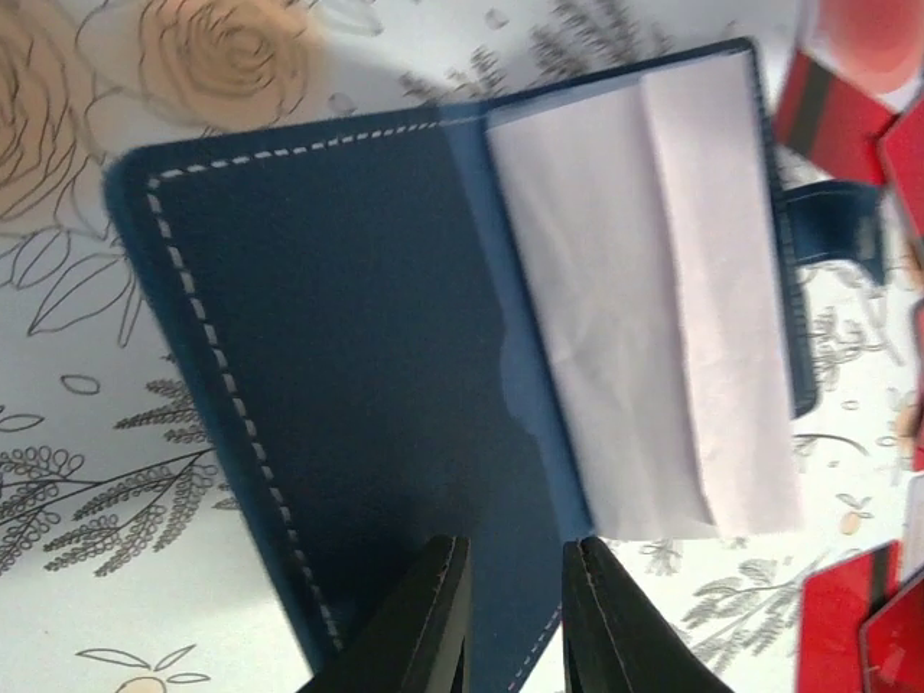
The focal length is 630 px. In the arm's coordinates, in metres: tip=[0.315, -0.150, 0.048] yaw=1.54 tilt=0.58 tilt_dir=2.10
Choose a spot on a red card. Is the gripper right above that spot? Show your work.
Red card: at (848, 591)
Going straight down, the gripper lands at: (465, 522)
Gap right in the picture: about 0.151 m
Gap up in the picture: about -0.068 m
Picture right, in the arm's axes = (cos(yaw), sin(yaw)) = (cos(1.54), sin(1.54)) = (0.031, 1.000)
Picture up, in the arm's axes = (-sin(yaw), cos(yaw)) = (-1.000, 0.031)
Move = gap right * picture right + gap up * picture up = 0.151 * (0.031, 1.000) + (-0.068) * (-1.000, 0.031) = (0.073, 0.149) m
New position = tip + move = (0.315, -0.150) + (0.073, 0.149) = (0.388, -0.001) m
Length of the move = sqrt(0.073^2 + 0.149^2) = 0.166 m
Lined up (within 0.02 m)? 0.166 >= 0.02, so no
